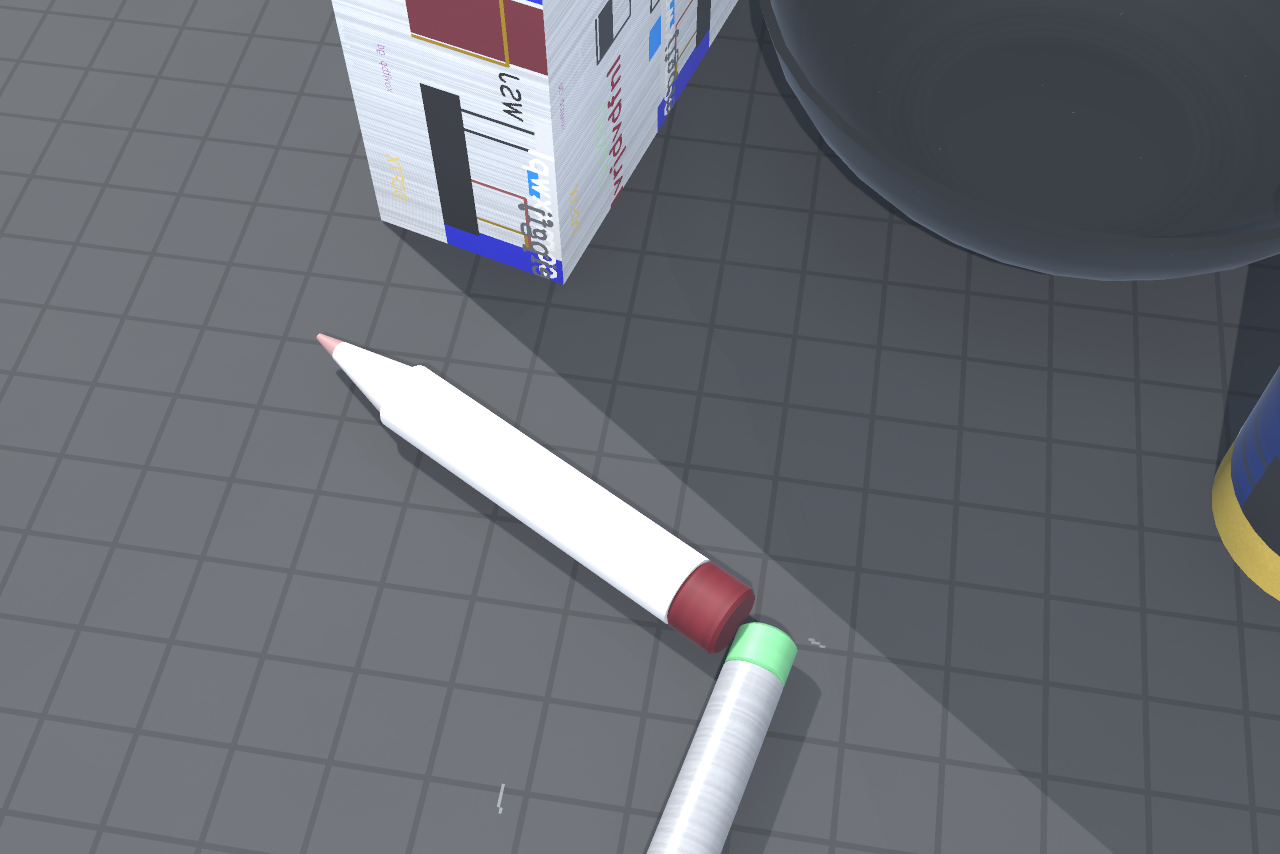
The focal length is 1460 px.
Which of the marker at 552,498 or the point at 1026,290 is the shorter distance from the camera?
the marker at 552,498
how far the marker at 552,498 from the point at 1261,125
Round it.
24cm
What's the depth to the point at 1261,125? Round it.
43cm
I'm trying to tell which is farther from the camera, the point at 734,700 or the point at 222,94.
the point at 222,94
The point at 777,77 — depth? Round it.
46cm
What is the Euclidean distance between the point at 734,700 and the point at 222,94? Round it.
26cm
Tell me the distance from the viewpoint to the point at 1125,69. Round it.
46cm
